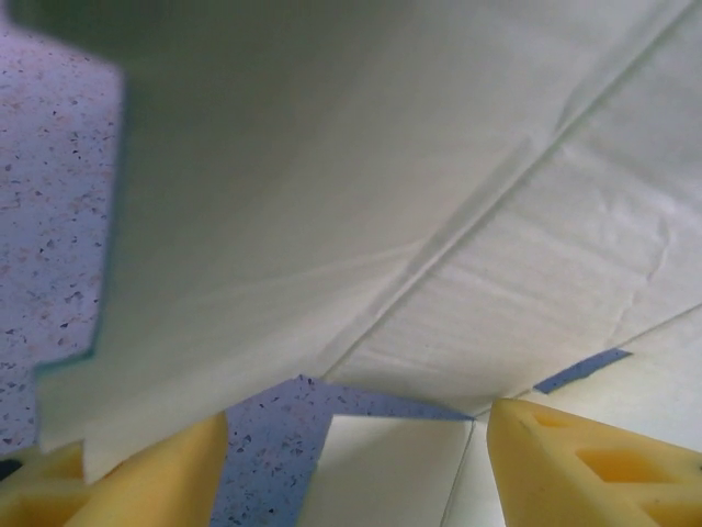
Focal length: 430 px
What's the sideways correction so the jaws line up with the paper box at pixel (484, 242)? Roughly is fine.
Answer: 2 cm to the right
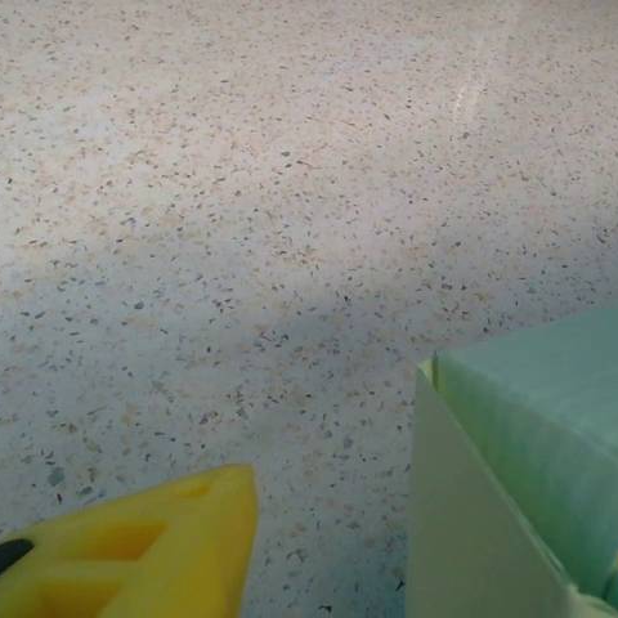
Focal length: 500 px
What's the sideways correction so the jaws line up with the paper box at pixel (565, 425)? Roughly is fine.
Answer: 2 cm to the right
